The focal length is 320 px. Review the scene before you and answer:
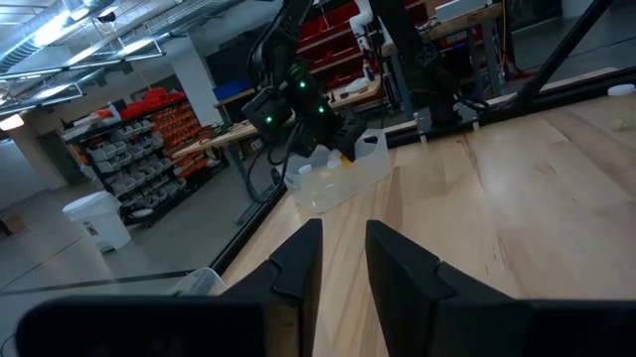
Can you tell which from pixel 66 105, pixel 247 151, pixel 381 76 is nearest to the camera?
pixel 381 76

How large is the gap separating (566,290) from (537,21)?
5537 mm

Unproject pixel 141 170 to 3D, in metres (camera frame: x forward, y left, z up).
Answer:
(4.016, 2.244, 0.145)

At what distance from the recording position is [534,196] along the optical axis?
1.298 ft

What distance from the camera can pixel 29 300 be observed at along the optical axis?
2.913 metres

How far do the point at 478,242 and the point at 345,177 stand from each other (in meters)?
0.259

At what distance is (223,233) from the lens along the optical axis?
2.834 meters

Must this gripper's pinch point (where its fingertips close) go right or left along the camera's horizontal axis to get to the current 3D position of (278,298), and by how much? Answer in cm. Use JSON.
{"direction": "left", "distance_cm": 1.8}

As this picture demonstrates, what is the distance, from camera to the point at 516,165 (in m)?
0.479

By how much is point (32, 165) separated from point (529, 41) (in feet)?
24.997

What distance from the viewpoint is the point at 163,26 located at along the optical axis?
5113mm

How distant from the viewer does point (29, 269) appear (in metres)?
3.661

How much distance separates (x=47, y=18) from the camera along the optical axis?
4127 millimetres

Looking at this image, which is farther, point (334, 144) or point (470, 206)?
point (334, 144)

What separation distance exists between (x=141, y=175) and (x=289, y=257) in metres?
4.436

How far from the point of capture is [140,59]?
17.528ft

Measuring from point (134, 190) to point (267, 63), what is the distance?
4.002m

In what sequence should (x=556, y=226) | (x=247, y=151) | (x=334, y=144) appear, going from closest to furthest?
(x=556, y=226), (x=334, y=144), (x=247, y=151)

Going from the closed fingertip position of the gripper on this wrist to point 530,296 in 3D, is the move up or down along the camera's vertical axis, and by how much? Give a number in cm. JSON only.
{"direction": "down", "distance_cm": 8.0}

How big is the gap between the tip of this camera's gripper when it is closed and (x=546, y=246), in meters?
0.304

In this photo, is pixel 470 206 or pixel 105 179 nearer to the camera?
pixel 470 206

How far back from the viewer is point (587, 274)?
0.274 meters

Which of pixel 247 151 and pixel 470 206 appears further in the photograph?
pixel 247 151

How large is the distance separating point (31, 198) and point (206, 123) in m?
2.934

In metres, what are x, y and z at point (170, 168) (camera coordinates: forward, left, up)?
(4.346, 2.032, 0.183)

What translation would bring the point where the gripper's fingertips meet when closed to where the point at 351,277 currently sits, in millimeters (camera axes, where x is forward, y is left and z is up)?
(274, -27, -95)

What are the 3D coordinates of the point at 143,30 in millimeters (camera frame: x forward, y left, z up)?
(5166, 2865, 2459)
